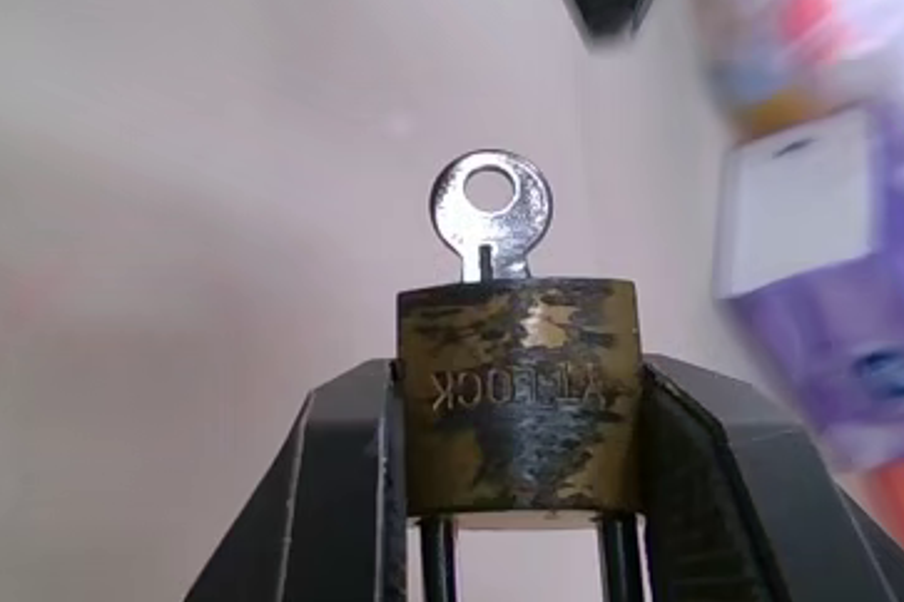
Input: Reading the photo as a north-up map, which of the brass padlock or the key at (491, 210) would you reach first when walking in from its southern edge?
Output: the brass padlock
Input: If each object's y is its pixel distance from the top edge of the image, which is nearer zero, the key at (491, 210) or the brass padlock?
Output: the key
